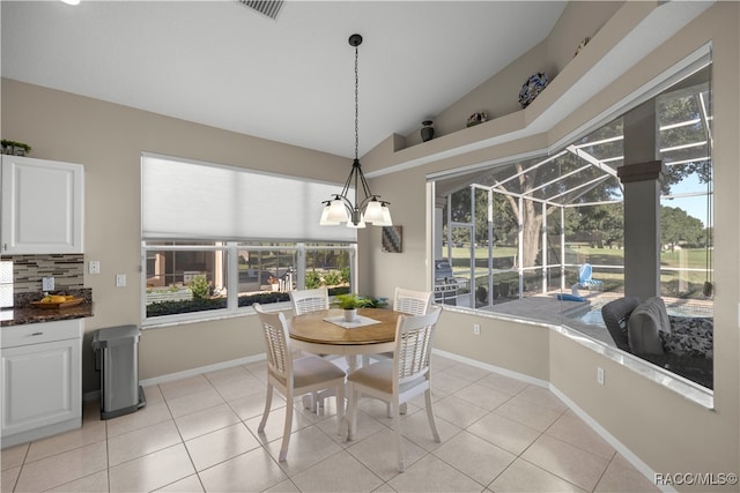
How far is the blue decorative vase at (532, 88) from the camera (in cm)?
307.2
